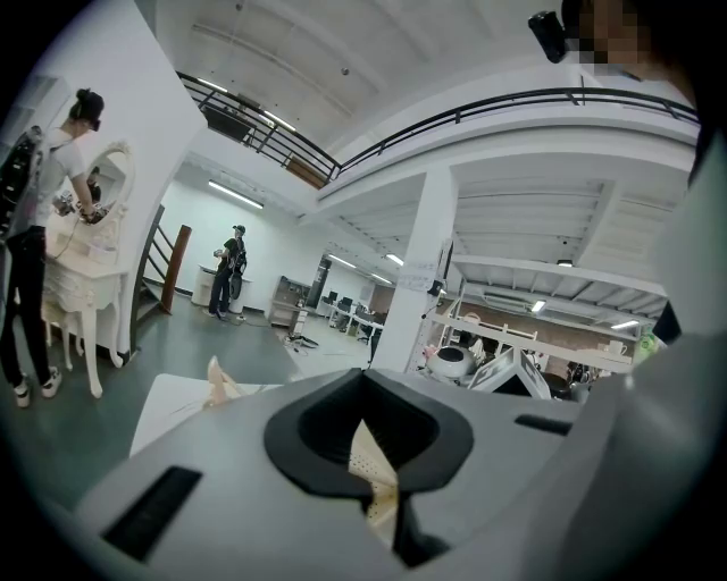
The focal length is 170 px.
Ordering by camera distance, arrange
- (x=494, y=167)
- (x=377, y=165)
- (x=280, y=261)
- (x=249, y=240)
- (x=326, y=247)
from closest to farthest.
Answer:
(x=494, y=167) → (x=377, y=165) → (x=249, y=240) → (x=280, y=261) → (x=326, y=247)

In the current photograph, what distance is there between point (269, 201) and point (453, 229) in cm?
385.7

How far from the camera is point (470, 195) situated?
1710mm

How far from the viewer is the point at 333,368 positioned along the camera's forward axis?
119.84 inches

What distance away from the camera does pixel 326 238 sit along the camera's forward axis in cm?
469.2

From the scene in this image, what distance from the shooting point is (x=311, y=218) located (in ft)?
10.884

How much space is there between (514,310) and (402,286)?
17.201ft

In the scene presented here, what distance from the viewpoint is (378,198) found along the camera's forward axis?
2.007 metres

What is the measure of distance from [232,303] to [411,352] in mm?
3581

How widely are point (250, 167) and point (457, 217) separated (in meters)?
3.322

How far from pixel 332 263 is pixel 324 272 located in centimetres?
41.2

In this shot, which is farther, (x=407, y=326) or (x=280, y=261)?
(x=280, y=261)

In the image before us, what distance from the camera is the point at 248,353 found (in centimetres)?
192.9

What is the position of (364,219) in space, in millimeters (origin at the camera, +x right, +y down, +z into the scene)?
(36, -1367, 3275)

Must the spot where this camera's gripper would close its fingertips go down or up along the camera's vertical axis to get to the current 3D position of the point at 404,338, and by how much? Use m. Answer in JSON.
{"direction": "down", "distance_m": 0.293}

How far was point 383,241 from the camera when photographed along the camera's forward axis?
13.254 ft

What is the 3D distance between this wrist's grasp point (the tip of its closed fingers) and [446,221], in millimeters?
1376

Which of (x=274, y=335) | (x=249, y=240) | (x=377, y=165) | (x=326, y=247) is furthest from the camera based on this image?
(x=326, y=247)

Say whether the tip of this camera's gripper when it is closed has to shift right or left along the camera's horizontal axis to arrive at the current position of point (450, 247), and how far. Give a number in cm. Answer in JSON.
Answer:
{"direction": "right", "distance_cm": 60.8}

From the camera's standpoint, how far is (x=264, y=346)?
2325mm

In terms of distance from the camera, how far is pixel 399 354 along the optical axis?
1118mm

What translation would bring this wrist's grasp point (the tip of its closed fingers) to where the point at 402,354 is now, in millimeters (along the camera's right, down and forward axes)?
(267, 402, 997)

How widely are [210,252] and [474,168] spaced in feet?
14.637

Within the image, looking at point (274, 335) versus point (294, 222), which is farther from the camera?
point (294, 222)

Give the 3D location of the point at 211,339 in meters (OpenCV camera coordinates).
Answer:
(-1.989, 0.689, 1.789)

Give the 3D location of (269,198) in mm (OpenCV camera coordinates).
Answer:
(-2011, -1965, 3221)

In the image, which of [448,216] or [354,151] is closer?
[448,216]
